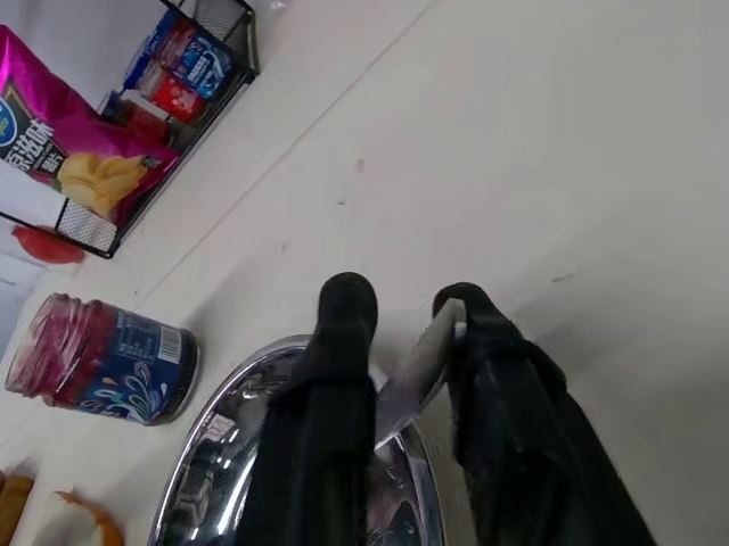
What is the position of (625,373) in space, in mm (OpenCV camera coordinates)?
(62, 23, 103)

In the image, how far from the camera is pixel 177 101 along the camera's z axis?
0.462 metres

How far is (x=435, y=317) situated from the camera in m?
0.090

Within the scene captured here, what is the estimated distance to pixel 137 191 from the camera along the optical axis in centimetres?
49.8

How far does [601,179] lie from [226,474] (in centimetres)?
17.9

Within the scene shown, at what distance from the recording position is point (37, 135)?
0.422 metres

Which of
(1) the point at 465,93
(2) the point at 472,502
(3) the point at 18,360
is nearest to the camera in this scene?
(2) the point at 472,502

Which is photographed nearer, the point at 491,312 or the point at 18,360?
the point at 491,312

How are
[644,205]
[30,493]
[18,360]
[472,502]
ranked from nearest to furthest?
[472,502], [644,205], [18,360], [30,493]

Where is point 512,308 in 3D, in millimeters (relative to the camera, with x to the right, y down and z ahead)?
(45, 10, 131)

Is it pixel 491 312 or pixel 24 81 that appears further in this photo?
pixel 24 81

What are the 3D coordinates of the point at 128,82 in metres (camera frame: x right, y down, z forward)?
(-0.231, -0.192, 0.444)

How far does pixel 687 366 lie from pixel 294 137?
25.9cm

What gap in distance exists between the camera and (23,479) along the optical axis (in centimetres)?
38.5

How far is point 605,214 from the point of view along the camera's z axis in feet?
0.403

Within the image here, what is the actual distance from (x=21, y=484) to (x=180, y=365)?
0.261 meters

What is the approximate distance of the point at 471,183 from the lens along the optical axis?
166 millimetres

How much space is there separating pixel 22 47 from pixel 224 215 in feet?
0.895

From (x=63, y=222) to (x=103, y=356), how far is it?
1.248ft

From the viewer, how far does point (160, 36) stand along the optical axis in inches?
15.44

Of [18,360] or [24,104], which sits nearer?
[18,360]

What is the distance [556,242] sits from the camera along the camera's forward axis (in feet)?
0.428
